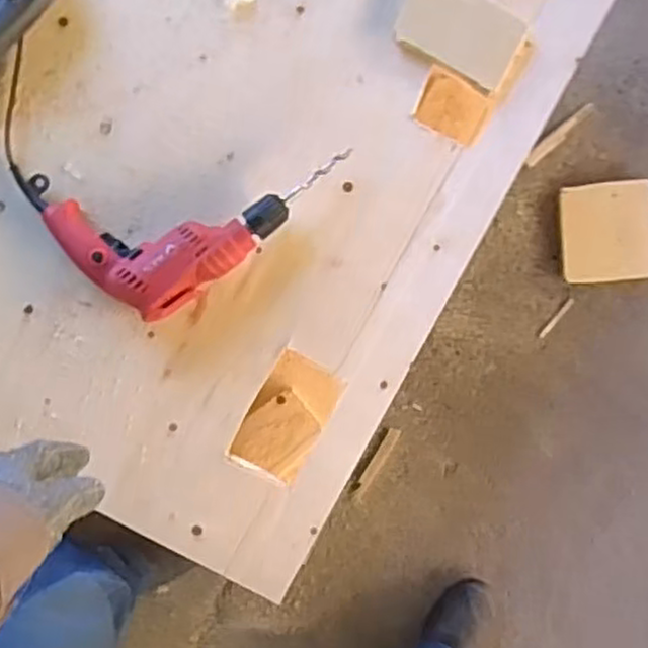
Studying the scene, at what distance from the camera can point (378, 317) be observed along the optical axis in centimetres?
93.8

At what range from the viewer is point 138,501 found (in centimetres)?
93.7

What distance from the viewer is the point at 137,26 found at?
0.959 m

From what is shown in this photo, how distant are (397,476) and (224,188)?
20.55 inches

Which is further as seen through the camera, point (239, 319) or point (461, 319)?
point (461, 319)

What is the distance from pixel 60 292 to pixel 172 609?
53.5cm

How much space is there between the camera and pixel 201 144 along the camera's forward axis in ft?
3.126

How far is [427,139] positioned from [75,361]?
0.532 metres

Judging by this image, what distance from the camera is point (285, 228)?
3.083 ft

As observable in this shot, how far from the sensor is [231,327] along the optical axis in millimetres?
940

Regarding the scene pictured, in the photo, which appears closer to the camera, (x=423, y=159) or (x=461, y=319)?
(x=423, y=159)

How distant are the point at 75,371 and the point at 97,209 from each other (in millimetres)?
208

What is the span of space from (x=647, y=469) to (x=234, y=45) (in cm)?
89.9

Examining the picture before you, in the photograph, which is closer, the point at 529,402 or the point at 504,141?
the point at 504,141

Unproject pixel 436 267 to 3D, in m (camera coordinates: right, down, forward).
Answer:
(0.145, -0.071, 0.940)

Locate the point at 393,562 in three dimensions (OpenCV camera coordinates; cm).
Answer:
(11.2, 38.6, 115.5)

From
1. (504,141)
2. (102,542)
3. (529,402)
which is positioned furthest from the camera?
(529,402)

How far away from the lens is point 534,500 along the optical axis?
116.2cm

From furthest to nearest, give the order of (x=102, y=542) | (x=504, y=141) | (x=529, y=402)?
(x=529, y=402) → (x=102, y=542) → (x=504, y=141)

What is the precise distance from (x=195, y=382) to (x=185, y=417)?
0.157ft

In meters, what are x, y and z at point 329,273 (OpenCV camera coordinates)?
(0.007, -0.063, 0.941)

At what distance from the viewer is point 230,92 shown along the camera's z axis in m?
0.955

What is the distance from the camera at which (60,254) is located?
0.941 m
